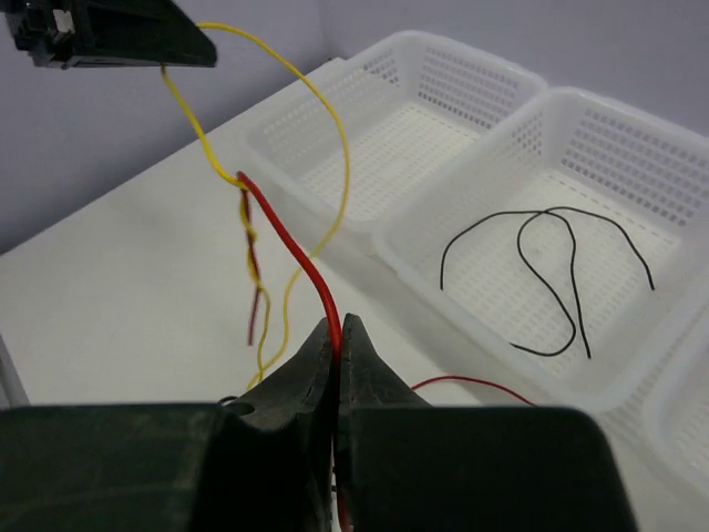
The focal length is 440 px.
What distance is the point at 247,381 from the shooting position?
468 mm

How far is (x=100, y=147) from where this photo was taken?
680 millimetres

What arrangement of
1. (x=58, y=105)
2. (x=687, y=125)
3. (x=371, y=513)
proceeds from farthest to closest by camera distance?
(x=58, y=105), (x=687, y=125), (x=371, y=513)

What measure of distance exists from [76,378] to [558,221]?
60.0cm

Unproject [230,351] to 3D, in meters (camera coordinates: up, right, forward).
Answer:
(-0.093, -0.141, 0.491)

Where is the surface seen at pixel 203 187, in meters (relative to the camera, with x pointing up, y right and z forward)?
(0.122, -0.231, 0.658)

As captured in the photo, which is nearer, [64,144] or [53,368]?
[53,368]

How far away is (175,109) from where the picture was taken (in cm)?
72.9

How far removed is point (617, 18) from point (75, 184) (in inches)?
30.24

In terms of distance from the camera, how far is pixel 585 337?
44.7cm

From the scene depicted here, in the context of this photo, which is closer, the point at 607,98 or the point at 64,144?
the point at 607,98

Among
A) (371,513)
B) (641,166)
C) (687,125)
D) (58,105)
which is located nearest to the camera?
(371,513)

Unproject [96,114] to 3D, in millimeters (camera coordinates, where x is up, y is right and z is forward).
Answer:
(232, -391, 651)

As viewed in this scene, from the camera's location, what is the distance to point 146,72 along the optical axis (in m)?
0.67

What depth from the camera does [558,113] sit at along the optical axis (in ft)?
1.78

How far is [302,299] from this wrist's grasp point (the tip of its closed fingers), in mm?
379

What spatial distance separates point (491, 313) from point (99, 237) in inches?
21.28

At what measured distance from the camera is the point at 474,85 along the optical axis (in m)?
0.63

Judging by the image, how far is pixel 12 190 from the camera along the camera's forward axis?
0.63 metres

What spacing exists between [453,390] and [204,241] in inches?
14.83

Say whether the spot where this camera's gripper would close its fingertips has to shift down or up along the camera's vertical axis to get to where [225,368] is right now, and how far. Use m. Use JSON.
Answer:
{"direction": "down", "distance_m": 0.090}

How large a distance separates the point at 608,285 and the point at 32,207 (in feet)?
2.64

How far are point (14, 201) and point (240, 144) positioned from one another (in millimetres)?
378

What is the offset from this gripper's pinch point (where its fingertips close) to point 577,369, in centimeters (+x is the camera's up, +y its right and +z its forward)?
(-8.0, 22.4, 28.2)

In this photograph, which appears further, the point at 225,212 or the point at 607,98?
the point at 225,212

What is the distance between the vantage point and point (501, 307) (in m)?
0.48

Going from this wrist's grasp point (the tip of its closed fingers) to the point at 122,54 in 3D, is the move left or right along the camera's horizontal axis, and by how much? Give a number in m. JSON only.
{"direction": "left", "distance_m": 0.125}
